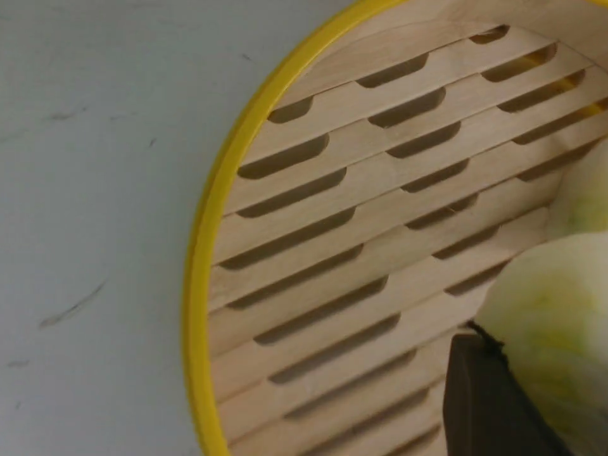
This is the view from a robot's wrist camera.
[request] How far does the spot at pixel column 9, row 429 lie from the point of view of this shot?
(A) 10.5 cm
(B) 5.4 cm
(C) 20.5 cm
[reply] C
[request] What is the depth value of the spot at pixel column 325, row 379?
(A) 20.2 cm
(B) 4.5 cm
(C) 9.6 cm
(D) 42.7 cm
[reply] A
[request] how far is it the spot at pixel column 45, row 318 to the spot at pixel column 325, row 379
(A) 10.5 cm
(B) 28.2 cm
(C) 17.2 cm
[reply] A
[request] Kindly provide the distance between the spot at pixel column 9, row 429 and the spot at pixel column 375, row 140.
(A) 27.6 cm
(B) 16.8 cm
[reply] B
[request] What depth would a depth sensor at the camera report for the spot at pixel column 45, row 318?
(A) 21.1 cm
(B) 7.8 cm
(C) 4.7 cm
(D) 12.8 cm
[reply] A
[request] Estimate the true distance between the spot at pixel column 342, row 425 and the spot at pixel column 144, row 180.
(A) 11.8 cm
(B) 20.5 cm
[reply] A
